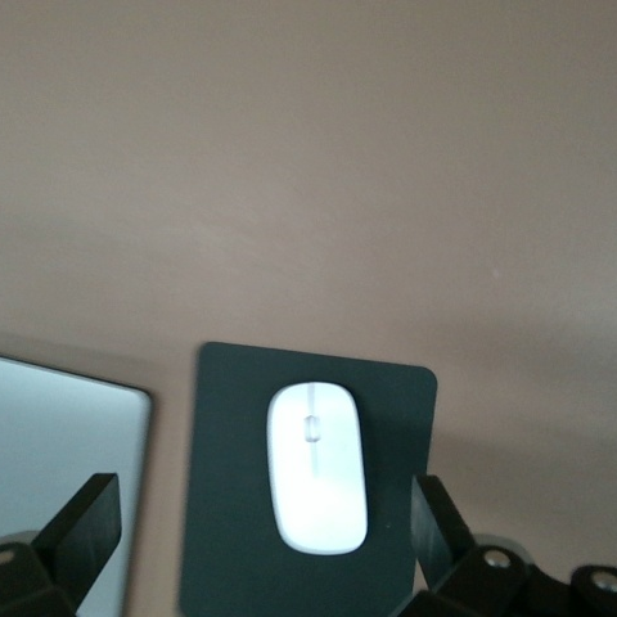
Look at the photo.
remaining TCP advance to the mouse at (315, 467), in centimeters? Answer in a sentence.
The remaining forward travel before the fingers are even with the mouse at (315, 467) is 13.7 centimeters.

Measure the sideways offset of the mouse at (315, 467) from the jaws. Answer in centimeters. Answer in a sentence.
The TCP must translate sideways to align with the mouse at (315, 467), by 2.1 centimeters right.

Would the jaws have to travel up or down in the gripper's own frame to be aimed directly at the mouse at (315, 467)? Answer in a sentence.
To aim directly at the mouse at (315, 467), the end effector must shift, in its own frame, down.

